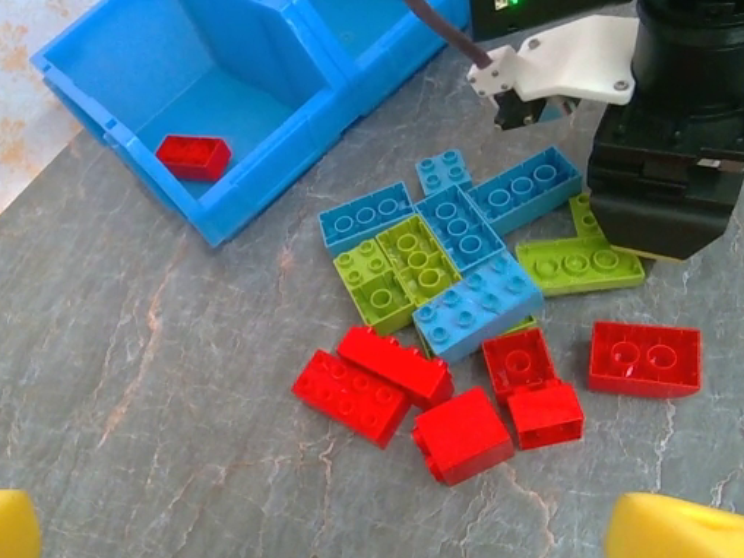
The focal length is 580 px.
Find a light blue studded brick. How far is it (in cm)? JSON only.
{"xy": [497, 295], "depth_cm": 31.1}
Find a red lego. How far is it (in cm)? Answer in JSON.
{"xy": [636, 361], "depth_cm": 28.5}
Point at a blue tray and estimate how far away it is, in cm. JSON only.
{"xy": [266, 62], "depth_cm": 47.6}
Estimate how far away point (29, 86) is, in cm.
59.3
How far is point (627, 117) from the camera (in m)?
0.26
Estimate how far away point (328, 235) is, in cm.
39.8
